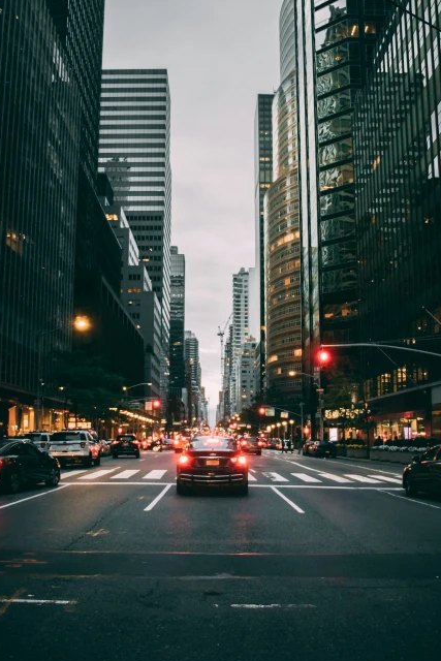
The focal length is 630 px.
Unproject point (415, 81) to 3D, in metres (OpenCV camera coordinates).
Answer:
(15.47, -19.76, 50.18)

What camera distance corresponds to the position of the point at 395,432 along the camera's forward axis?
195 ft

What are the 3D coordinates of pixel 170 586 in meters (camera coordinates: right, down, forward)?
(-0.55, 2.82, 6.95)

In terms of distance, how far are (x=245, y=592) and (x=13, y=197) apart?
5040 centimetres

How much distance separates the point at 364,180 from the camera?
6840 centimetres

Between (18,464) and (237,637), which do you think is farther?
(18,464)

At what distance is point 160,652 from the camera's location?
4.76 meters

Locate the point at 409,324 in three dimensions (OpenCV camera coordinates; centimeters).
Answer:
(1554, -46, 5188)

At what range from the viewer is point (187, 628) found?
5.40 m

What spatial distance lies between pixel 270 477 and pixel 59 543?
1549 centimetres

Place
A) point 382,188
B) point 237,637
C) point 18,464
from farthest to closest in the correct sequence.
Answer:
point 382,188
point 18,464
point 237,637

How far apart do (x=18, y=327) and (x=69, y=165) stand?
28.1 metres

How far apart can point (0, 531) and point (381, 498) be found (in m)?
10.1

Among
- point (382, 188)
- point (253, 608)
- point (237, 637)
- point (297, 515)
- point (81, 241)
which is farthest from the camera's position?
point (81, 241)

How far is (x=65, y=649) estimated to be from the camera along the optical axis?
483 centimetres

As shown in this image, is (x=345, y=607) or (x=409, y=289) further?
(x=409, y=289)

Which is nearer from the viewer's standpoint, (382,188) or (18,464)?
(18,464)

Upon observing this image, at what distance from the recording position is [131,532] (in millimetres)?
10671

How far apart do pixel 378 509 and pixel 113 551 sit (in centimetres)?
730

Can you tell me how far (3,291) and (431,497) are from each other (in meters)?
39.9

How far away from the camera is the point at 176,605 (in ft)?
20.1

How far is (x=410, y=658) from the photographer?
466cm

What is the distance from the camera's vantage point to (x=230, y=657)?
4677mm
